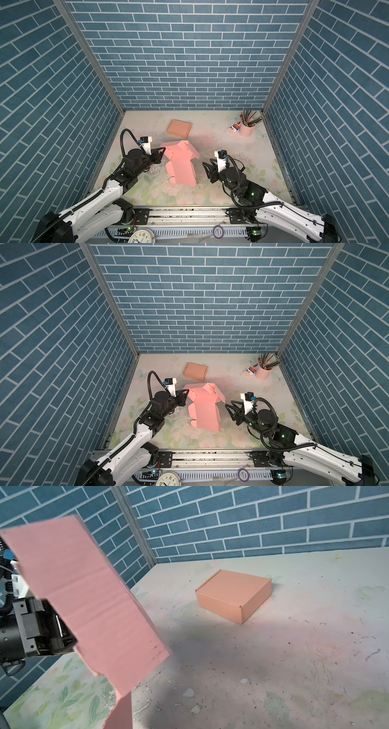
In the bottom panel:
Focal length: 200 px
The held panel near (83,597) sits 11.0cm from the camera.
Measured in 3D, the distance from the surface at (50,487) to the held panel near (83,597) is 72.9cm.
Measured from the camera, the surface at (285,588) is 48.3cm away.
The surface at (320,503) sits 52.1cm from the camera.
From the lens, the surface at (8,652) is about 23.5cm away.
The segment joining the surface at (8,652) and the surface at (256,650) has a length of 37.7cm.
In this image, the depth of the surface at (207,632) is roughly 45.9cm.
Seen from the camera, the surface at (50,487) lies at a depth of 64.0cm.
